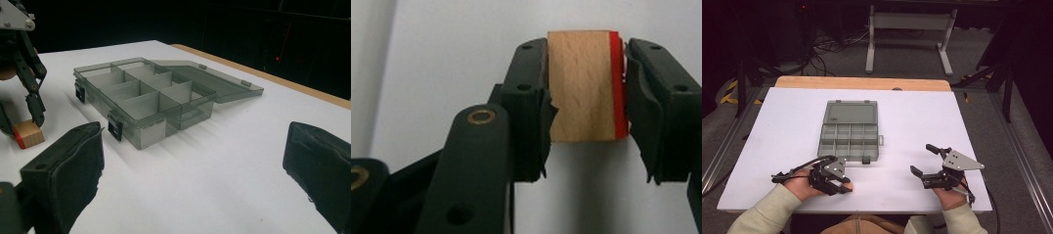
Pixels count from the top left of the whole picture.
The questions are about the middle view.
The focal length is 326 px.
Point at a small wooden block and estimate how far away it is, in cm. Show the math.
Position in the image: (582, 86)
Edge pixels: (586, 30), (589, 139)
Size in the image = sqrt((589 - 586)^2 + (139 - 30)^2) = 109 px
Real size: about 3.2 cm
Depth = focal length * real size / size in the image = 326 * 3.2 / 109 = 9.6 cm
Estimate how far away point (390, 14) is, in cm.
11.8
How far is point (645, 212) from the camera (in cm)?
10.6
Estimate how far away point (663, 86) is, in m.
0.074
